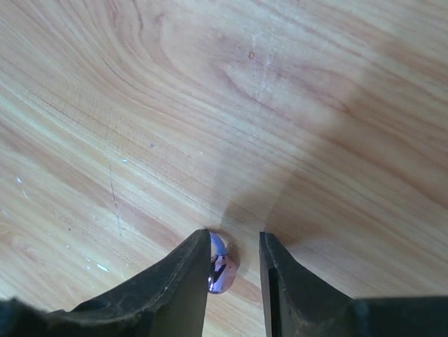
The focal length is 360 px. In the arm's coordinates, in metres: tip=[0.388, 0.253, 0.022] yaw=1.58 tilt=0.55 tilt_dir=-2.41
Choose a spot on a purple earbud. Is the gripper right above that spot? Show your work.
Purple earbud: pixel (223, 265)
Spot straight below the gripper: (242, 231)
Offset right in the image ≈ -0.007 m
Offset up in the image ≈ -0.016 m
Image right, in the arm's axes = (cos(yaw), sin(yaw)) = (cos(1.58), sin(1.58)) = (-0.009, 1.000)
Image up, in the arm's axes = (-sin(yaw), cos(yaw)) = (-1.000, -0.009)
Move = offset right × image right + offset up × image up = -0.007 × (-0.009, 1.000) + (-0.016) × (-1.000, -0.009) = (0.016, -0.007) m
Goal = tip + move = (0.388, 0.253) + (0.016, -0.007) = (0.404, 0.246) m
Distance to move = √(0.016² + (-0.007)²) = 0.017 m
Lined up (within 0.02 m)? 0.017 < 0.02, so yes
